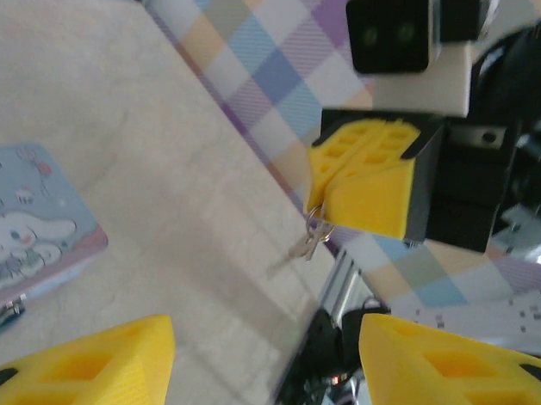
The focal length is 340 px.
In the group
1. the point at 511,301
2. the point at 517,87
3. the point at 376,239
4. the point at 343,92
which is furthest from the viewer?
the point at 376,239

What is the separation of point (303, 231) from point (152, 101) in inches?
15.42

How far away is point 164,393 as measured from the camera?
0.085 metres

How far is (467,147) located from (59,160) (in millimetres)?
433

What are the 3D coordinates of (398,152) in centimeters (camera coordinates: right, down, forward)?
(5.3, -2.1, 14.0)

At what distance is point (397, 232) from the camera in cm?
13.9

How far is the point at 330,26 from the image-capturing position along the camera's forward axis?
2.129 feet

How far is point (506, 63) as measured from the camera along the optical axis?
8.31 inches

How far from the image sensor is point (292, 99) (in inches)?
28.75

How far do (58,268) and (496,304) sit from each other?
0.488m

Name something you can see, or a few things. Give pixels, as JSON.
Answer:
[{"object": "key", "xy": [308, 242]}]

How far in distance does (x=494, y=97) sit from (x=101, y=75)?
1.763 feet

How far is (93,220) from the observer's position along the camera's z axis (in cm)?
32.4

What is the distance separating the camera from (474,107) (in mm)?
221

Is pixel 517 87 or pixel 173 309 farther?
pixel 173 309

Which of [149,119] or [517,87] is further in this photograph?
[149,119]

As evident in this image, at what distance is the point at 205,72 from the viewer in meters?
0.787

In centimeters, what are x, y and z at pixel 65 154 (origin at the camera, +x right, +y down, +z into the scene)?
(-26.0, -6.1, 41.9)
